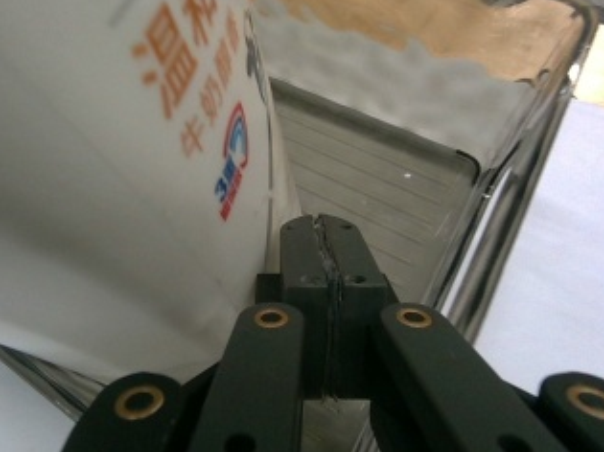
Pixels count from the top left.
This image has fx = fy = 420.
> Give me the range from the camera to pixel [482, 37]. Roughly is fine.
About 0.14 metres from the camera.
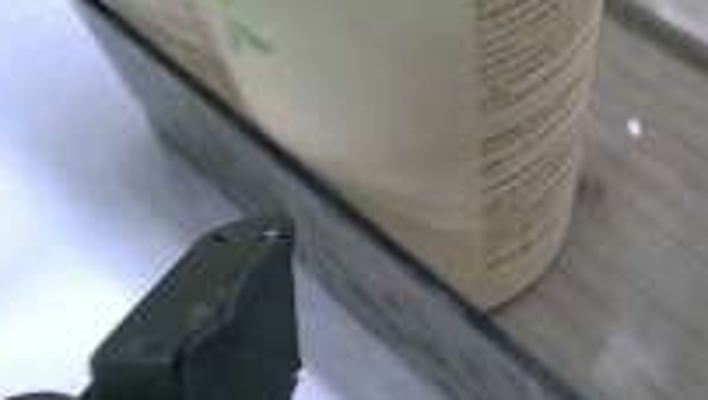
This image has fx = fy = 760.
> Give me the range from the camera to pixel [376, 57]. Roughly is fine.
About 0.12 metres from the camera.
